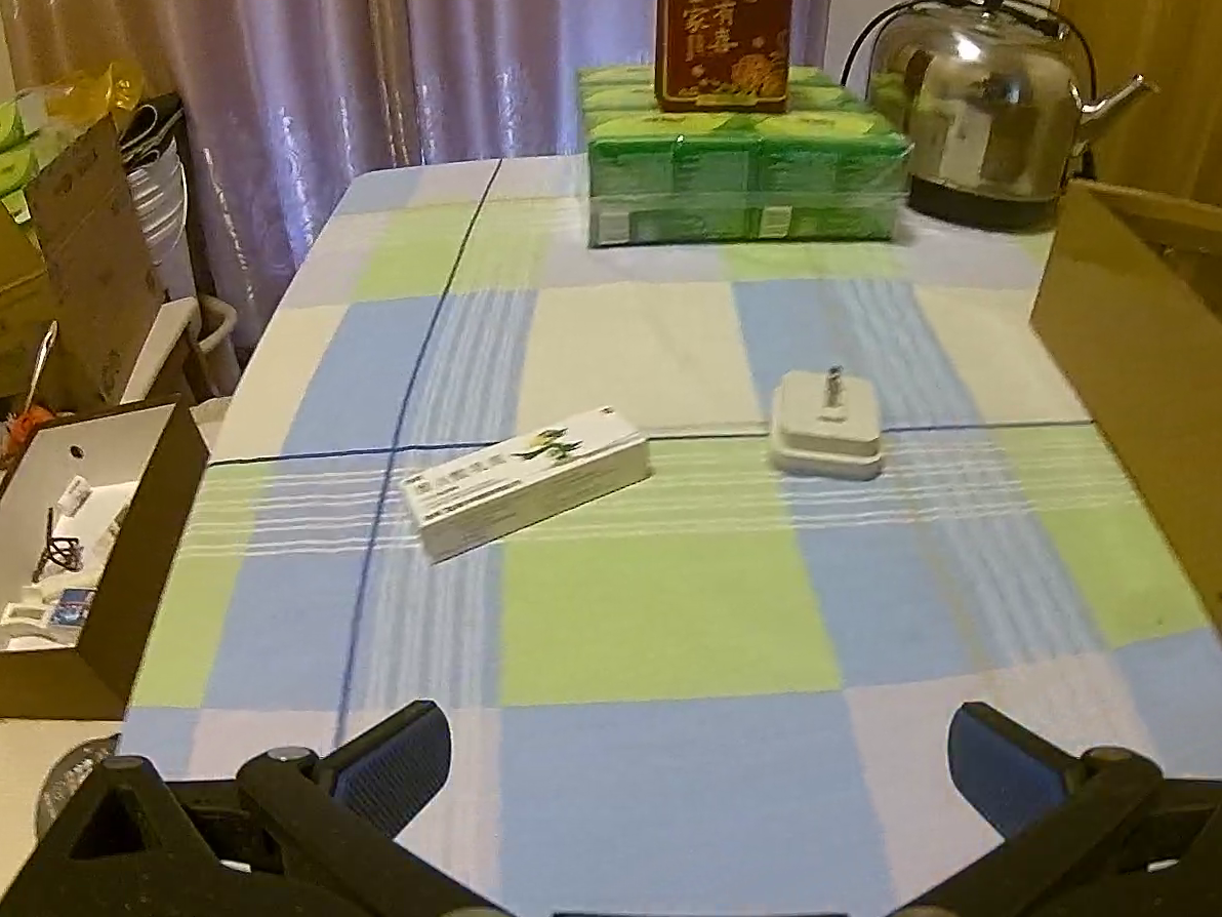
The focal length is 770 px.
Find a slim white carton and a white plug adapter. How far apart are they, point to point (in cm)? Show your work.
Slim white carton: pixel (534, 481), depth ~ 37.4 cm
White plug adapter: pixel (826, 428), depth ~ 41.1 cm
Difference across the image ~ 15.3 cm
Depth difference = 41.1 - 37.4 = 3.7 cm
Straight-line distance = sqrt(difference across the image**2 + depth difference**2) = sqrt(15.3**2 + 3.7**2) = 15.7 cm
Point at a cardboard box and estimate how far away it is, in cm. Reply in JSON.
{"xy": [1219, 443], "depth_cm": 34.6}
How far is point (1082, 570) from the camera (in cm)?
38.5
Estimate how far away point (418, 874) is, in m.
0.068
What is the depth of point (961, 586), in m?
0.374
